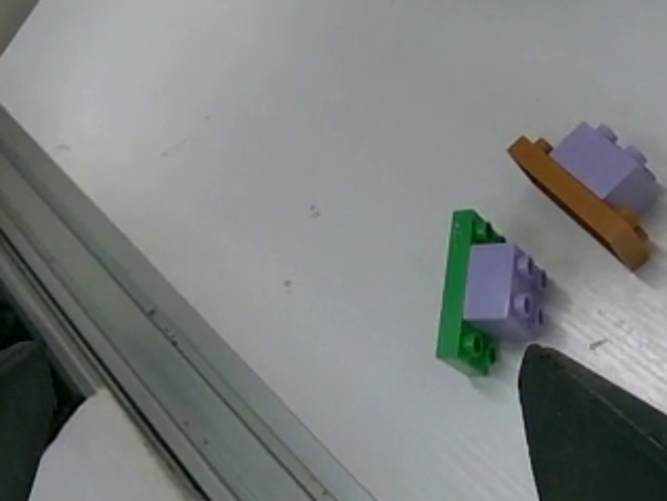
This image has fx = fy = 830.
Query: Depth estimate for point (353, 93), please. Roughly is fine.
Result: 45 centimetres.
Query: How much distance separates the camera from point (609, 462)? Roughly is fine.
Result: 11 centimetres.
Query: What distance separates point (233, 390) from the camera? Roughly is fine.
Result: 43 centimetres.
Query: Based on this photo, what's the distance between point (233, 390) and point (640, 286)? Roughly is fine.
Result: 21 centimetres.
Query: Which sits in front relative to the camera, point (26, 279) or point (418, 72)?
Result: Point (418, 72).
Query: I want to know how far point (78, 439) is from the camera. Roughly is fine.
Result: 46 centimetres.
Query: Tell me how far into the scene point (640, 286) sits, measured from the camera. Roughly is fine.
Result: 32 centimetres.
